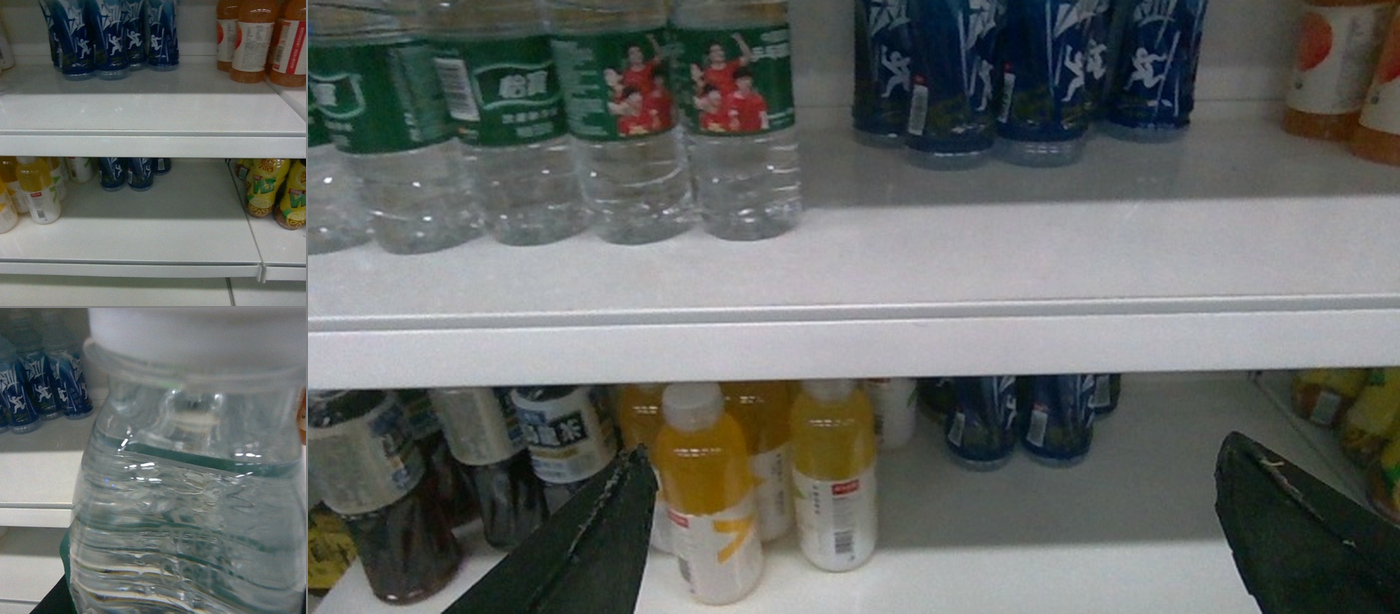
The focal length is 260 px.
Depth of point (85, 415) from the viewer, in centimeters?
roughly 57.0 cm
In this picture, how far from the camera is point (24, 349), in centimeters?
roughly 49.4 cm
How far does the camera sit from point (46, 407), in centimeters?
roughly 56.4 cm
